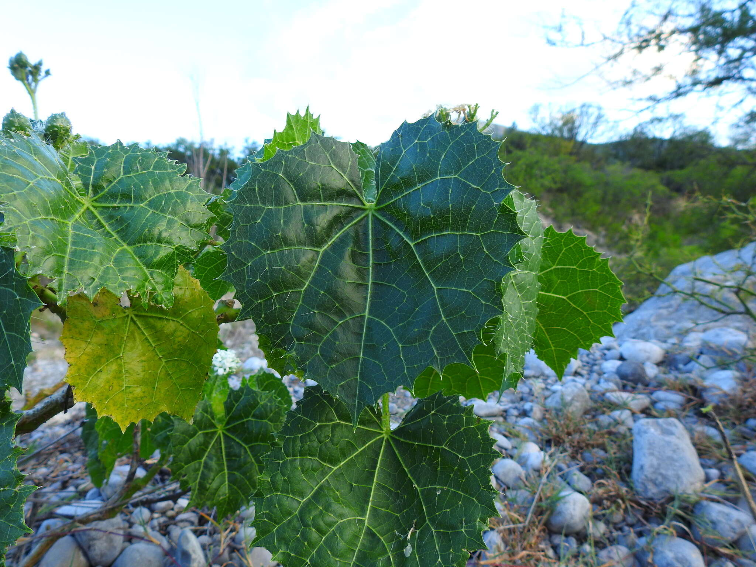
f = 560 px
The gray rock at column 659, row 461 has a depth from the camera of 1.221 m.
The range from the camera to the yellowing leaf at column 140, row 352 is 0.383 m.
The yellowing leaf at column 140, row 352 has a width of 0.089 m.
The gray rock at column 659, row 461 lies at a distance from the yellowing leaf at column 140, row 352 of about 1.191 m.
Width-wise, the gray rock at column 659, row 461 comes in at 0.175 m.
